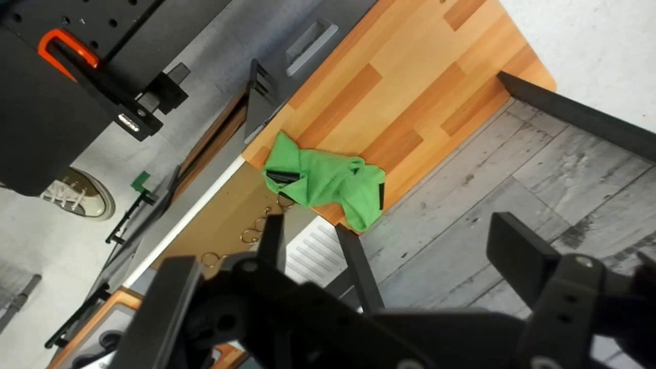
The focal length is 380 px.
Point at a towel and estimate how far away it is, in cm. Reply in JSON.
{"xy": [328, 176], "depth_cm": 55.5}
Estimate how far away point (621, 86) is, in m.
1.085
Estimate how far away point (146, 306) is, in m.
0.095
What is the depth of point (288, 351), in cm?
9.8
